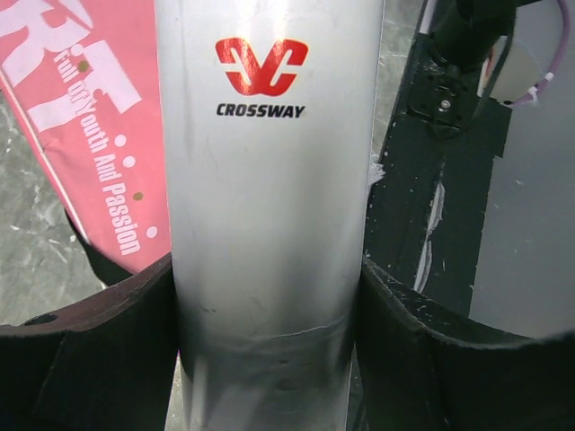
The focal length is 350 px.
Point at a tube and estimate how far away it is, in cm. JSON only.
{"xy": [268, 81], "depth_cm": 7.7}
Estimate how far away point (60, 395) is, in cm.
6.1
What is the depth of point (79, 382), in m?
0.07
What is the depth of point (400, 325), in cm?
8.0
